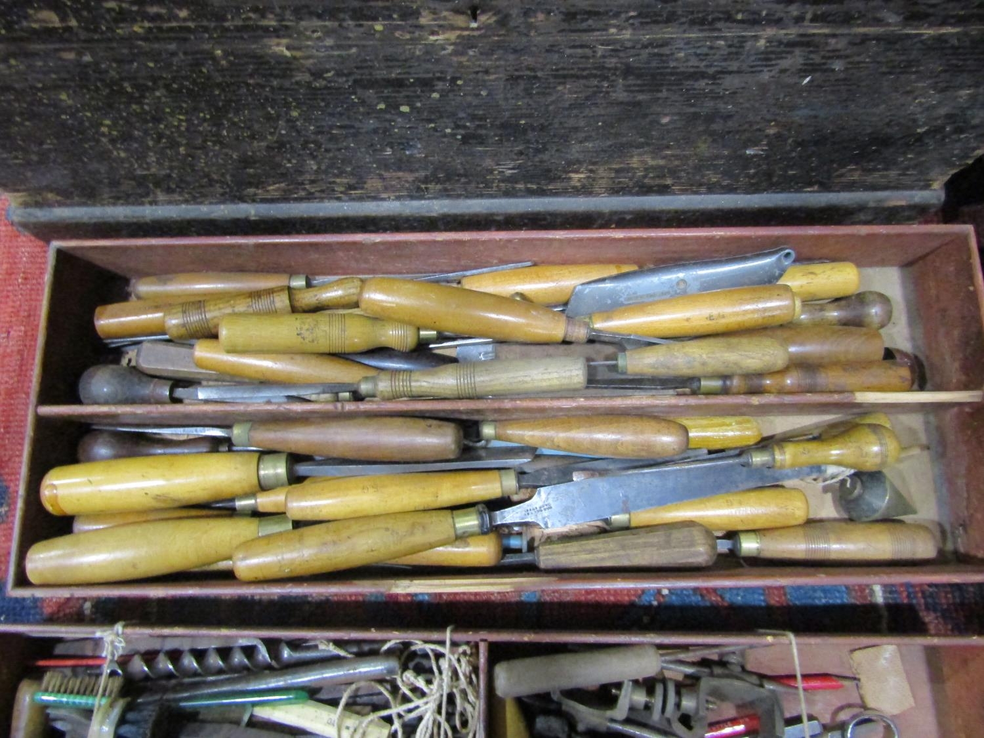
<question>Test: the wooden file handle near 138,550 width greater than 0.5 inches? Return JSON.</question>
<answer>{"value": true}</answer>
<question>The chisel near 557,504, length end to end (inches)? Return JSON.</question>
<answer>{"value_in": 14.1}</answer>
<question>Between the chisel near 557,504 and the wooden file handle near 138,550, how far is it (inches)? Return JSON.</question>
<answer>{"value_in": 8.7}</answer>
